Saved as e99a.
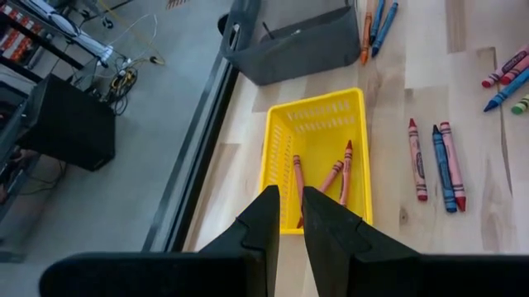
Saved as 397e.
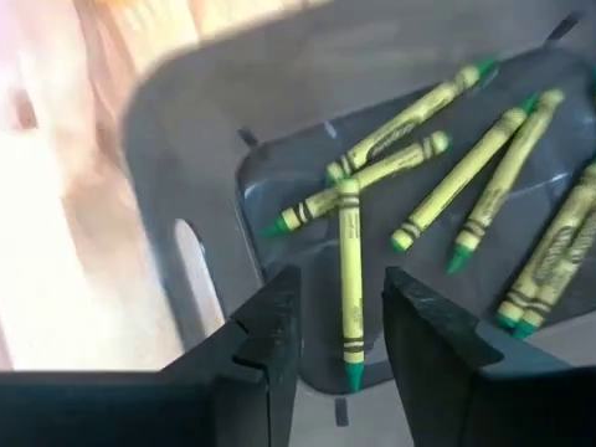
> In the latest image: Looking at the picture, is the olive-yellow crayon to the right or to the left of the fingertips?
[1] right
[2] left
1
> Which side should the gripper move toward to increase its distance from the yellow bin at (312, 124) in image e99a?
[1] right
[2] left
2
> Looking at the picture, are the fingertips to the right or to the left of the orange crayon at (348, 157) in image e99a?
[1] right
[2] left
2
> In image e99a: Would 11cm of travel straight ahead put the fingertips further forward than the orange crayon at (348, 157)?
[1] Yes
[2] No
2
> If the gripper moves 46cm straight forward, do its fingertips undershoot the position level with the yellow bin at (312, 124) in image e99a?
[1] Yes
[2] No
2
